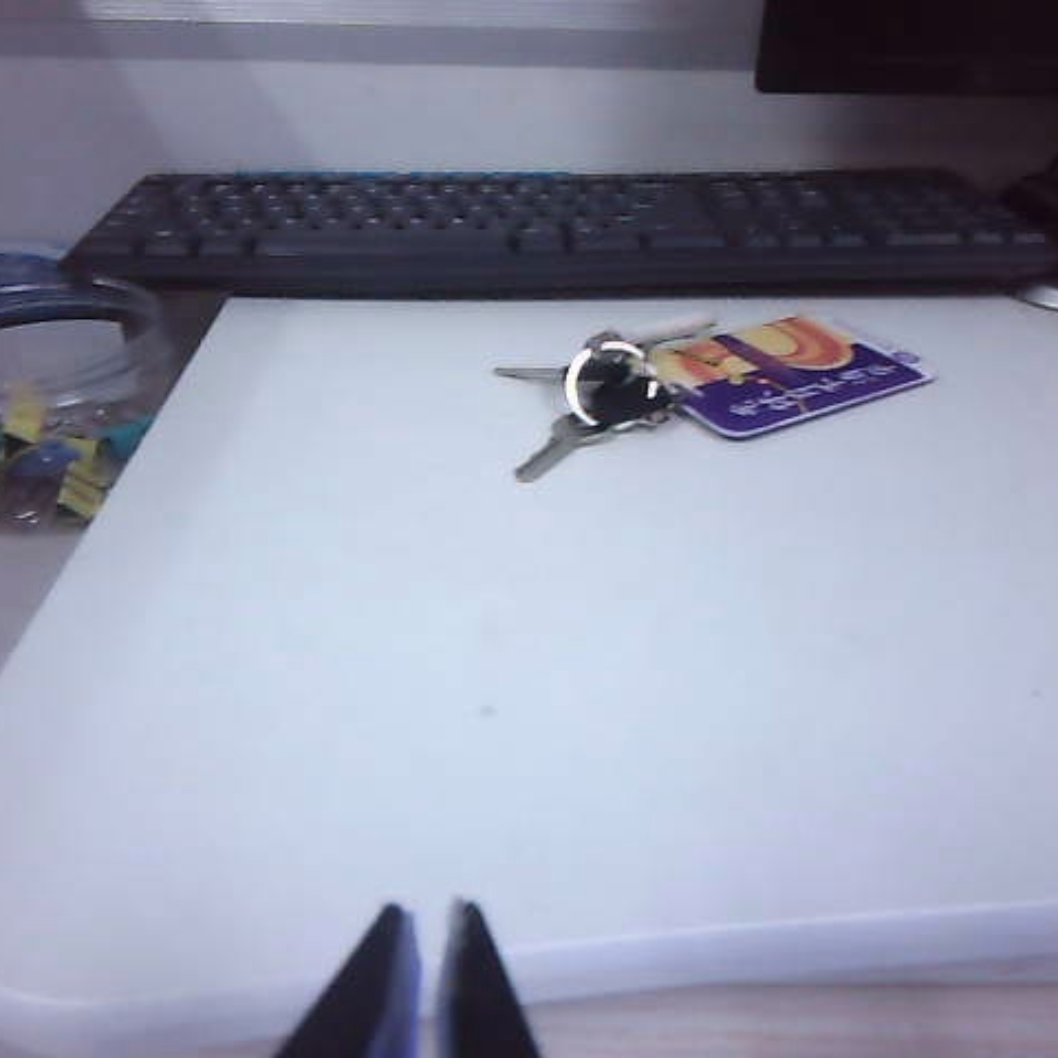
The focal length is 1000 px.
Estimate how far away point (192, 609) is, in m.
0.272
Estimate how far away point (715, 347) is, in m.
0.404
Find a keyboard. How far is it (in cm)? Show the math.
Location: (900, 230)
Endpoints: (86, 235), (1041, 232)
Size in the image = sqrt((1041 - 86)^2 + (235 - 232)^2) = 955 px
Actual size: about 43.3 cm
Distance from the camera = focal length * actual size / size in the image = 1000 * 43.3 / 955 = 45.3 cm
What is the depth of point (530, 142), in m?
0.550
